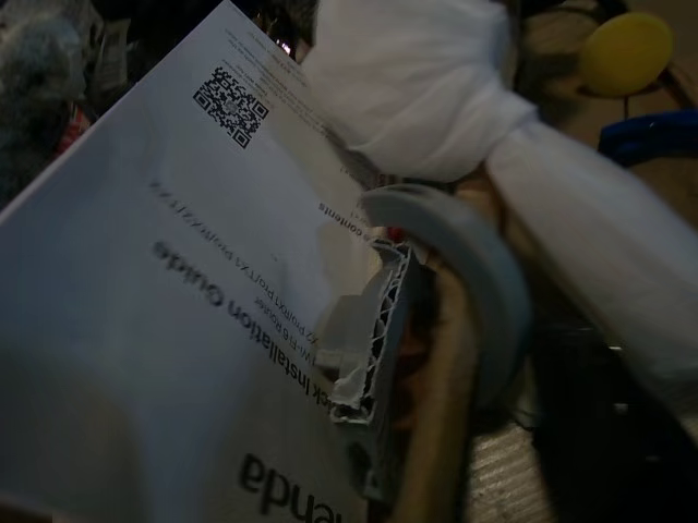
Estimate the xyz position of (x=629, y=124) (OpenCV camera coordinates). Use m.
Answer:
(0.101, -0.050, 0.160)

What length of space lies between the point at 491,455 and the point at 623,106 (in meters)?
0.153

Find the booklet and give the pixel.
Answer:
[165, 306]

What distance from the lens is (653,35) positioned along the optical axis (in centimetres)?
17.5

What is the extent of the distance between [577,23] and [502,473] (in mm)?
217

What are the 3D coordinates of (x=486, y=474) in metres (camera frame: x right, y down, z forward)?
(0.036, 0.058, 0.120)

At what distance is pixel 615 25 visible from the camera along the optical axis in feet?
0.580

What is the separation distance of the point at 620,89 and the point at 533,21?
78mm

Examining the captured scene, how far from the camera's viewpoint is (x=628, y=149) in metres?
0.166

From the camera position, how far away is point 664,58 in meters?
0.177

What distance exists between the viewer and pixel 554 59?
0.691 feet

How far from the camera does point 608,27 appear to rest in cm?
17.8

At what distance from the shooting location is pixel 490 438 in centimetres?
12.2

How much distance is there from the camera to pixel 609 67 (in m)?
0.183

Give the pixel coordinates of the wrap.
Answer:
(458, 88)
